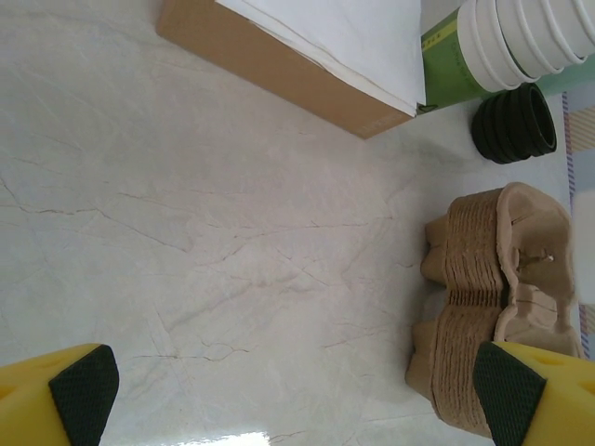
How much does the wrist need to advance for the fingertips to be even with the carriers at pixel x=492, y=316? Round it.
About 16 centimetres
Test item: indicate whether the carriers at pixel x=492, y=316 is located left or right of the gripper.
Right
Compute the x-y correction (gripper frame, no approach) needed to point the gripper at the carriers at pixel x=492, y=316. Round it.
Right 16 centimetres / down 12 centimetres
